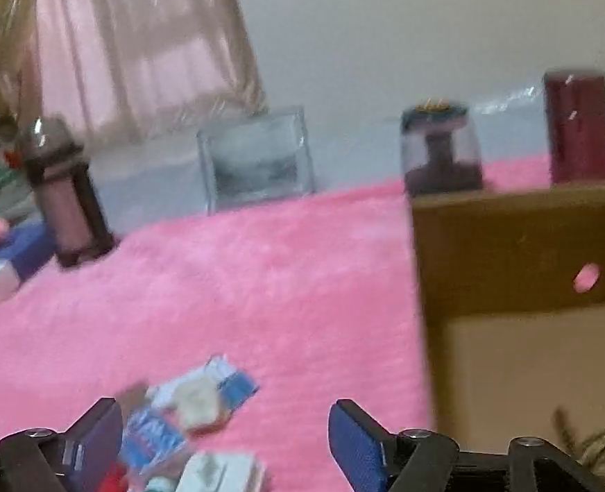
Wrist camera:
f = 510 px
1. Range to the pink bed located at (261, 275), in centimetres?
68.6 cm
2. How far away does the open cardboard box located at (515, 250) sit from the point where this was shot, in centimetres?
46.1 cm
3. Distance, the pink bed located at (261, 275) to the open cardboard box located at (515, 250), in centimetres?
34.2 cm
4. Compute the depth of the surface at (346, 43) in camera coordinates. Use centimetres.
143.1 cm
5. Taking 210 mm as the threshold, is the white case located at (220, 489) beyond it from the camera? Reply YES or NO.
YES
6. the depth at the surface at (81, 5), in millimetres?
2116 mm
